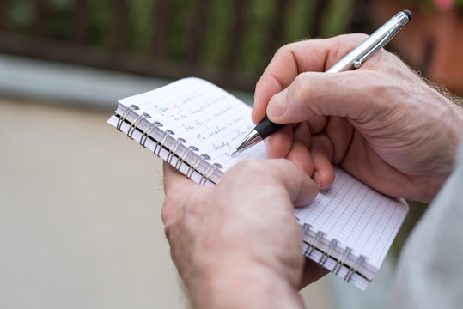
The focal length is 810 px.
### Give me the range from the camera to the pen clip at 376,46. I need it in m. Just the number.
0.421

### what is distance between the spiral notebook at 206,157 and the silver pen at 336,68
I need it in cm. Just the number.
8.7

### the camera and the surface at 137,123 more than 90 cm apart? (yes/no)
No.

